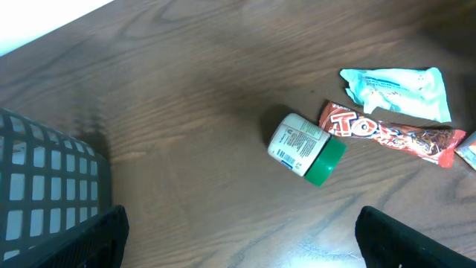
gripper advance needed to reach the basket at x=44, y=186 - 14.1 cm.
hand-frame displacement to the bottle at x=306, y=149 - 8.0 cm to the right, 7.1 cm down, 18.1 cm forward.
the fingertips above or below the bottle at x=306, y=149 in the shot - Below.
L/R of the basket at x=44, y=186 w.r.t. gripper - Left.
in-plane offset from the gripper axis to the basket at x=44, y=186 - 21.5 cm to the left, 9.6 cm down.
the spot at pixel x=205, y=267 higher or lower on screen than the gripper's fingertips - Lower.
